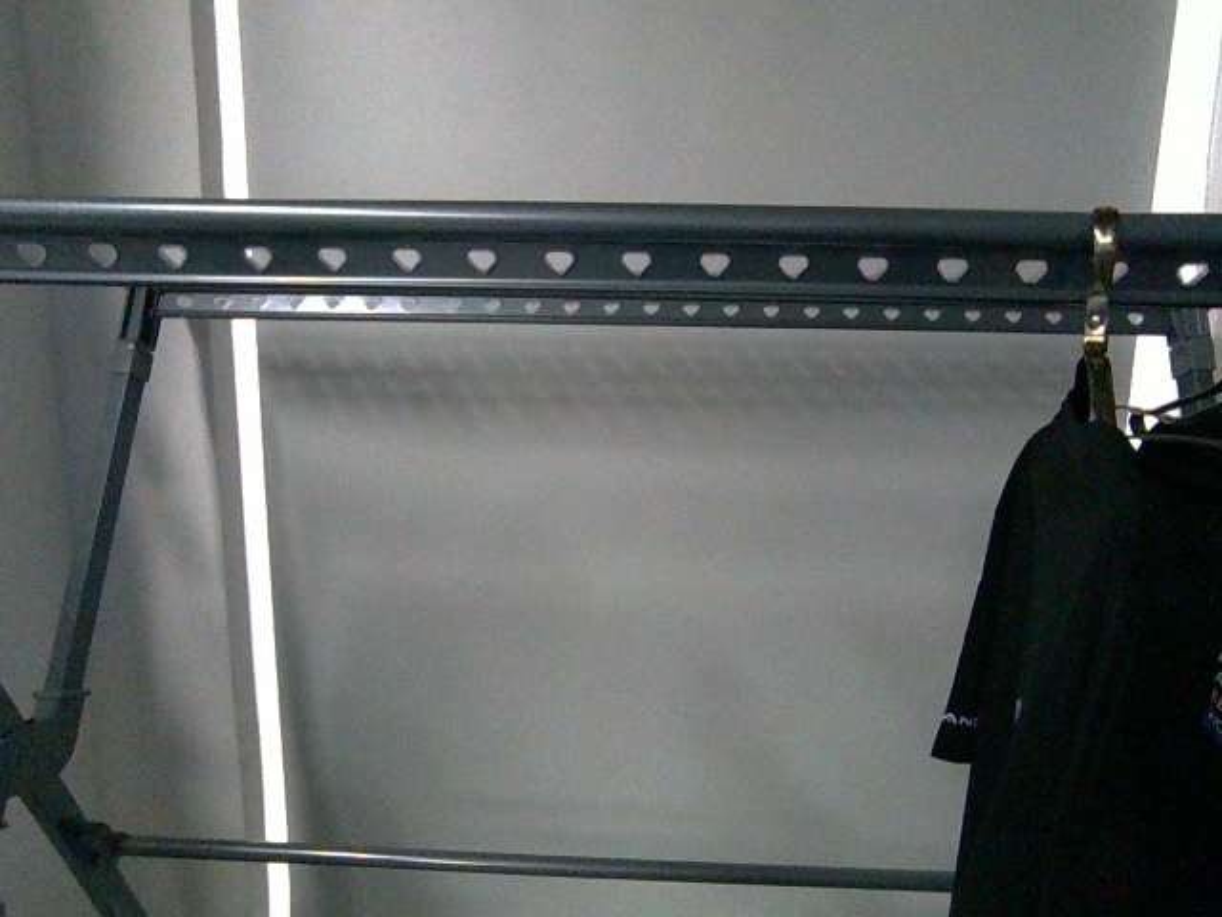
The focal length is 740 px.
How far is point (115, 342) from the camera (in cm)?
107.9
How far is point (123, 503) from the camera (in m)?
1.029
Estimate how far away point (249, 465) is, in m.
1.384
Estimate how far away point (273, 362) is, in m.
1.245
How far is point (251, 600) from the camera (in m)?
1.342
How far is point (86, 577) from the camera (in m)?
0.985
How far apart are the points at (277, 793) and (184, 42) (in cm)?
137.6
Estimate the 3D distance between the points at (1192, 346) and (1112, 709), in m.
0.900
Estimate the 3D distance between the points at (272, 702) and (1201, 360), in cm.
166.2
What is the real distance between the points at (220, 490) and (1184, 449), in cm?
134.8
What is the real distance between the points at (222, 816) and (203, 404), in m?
0.713
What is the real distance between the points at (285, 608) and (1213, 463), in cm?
141.7
